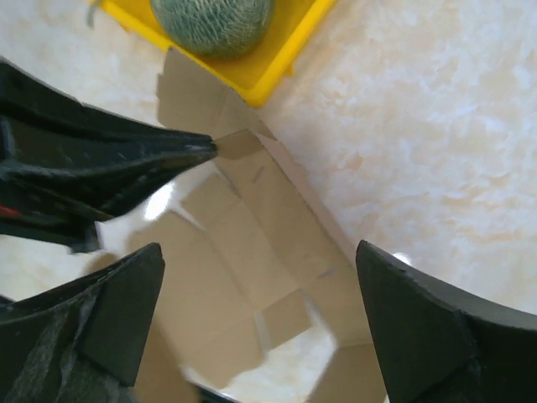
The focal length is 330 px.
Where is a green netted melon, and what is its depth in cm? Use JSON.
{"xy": [211, 28], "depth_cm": 28.3}
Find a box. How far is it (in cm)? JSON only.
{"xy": [256, 251], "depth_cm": 34.9}
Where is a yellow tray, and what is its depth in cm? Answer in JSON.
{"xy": [250, 77], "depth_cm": 36.4}
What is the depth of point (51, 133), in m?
0.141
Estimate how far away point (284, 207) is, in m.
0.269
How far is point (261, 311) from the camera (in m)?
0.344
